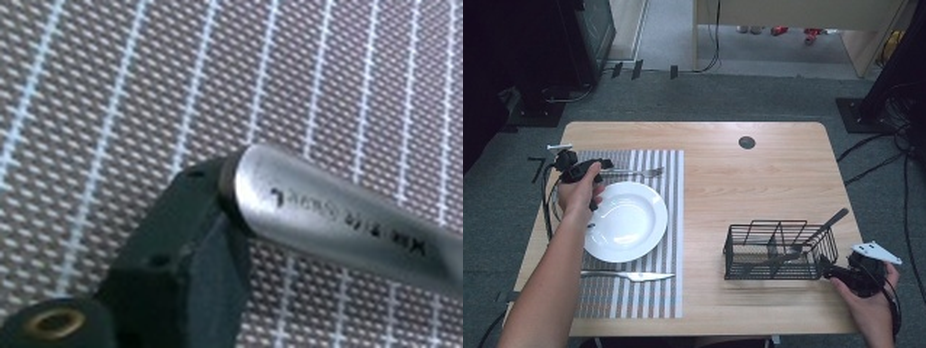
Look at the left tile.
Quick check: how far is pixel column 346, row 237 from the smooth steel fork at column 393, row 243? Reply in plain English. The direct distance between pixel column 346, row 237 and the smooth steel fork at column 393, row 243 works out to 1.8 centimeters.
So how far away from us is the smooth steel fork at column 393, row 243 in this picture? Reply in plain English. The z-distance from the camera to the smooth steel fork at column 393, row 243 is 11.6 centimeters.
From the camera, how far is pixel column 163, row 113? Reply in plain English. Pixel column 163, row 113 is at a depth of 11.8 centimeters.
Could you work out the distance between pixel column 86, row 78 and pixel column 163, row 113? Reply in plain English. The distance from pixel column 86, row 78 to pixel column 163, row 113 is 1.4 centimeters.
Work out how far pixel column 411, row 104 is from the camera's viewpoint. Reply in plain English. Pixel column 411, row 104 appears at a camera distance of 14.8 centimeters.
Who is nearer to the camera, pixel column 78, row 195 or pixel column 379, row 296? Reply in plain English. When pixel column 78, row 195 and pixel column 379, row 296 are compared by distance to the camera, the closer is pixel column 78, row 195.
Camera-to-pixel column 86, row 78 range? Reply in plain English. The depth of pixel column 86, row 78 is 11.3 centimeters.
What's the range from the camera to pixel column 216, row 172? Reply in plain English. Measured from the camera, pixel column 216, row 172 is 9.4 centimeters away.
